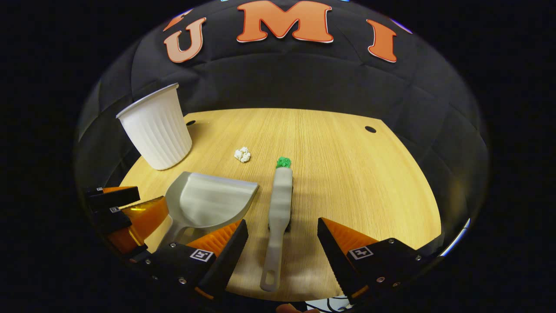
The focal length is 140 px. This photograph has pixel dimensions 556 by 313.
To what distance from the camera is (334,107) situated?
0.481m

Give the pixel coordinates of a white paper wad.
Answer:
(242, 154)

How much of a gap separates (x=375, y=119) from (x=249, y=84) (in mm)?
545

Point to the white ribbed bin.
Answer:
(155,125)

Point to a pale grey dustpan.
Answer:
[208, 202]

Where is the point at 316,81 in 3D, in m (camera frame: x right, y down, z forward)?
(0.154, -0.362, 0.408)

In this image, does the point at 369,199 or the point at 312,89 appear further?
the point at 312,89

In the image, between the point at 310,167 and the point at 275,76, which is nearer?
the point at 310,167

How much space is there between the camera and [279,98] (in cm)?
49.6

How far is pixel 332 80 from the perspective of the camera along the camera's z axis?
0.390m

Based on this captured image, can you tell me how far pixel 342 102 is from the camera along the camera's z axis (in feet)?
1.491

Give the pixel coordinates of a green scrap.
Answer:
[283, 162]

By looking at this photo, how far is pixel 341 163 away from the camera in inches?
11.74

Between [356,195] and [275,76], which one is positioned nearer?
[356,195]

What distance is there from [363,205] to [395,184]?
0.414 ft

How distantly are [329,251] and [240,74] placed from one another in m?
0.609

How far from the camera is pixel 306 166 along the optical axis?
0.967 feet

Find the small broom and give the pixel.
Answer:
(279, 209)

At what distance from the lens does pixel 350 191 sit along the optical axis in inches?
9.61

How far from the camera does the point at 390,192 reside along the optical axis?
0.232 metres

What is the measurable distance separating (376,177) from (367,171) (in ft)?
0.089

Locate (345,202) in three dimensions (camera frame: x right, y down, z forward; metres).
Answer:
(0.129, 0.066, 0.229)
